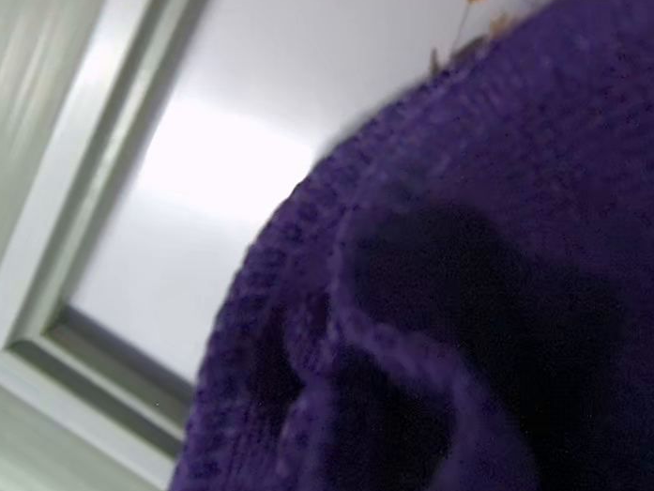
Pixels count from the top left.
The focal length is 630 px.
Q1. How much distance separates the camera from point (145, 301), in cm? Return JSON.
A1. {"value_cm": 12.2}

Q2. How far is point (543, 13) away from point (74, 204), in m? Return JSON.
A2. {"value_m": 0.082}

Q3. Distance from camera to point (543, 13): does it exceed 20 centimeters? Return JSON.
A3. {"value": false}

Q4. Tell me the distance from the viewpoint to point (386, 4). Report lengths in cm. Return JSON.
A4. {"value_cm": 8.2}

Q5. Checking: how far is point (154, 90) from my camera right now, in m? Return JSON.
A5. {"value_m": 0.101}

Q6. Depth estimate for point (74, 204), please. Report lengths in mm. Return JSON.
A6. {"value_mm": 116}

